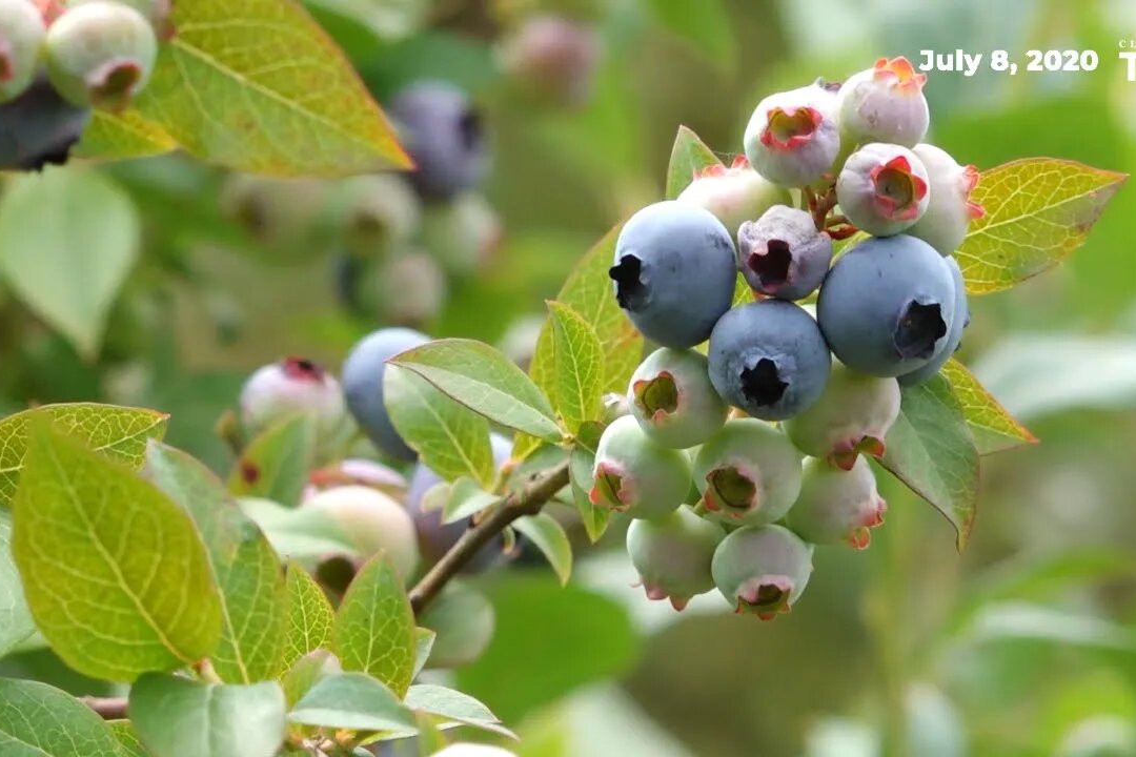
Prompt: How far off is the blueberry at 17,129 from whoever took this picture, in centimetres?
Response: 26.9 cm

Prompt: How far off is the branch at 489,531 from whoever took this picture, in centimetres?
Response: 24.4 cm

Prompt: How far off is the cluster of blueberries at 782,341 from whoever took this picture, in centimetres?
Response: 21.6 cm

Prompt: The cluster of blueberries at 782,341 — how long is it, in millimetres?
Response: 55 mm

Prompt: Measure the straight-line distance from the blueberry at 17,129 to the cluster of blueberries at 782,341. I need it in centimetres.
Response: 10.1 cm

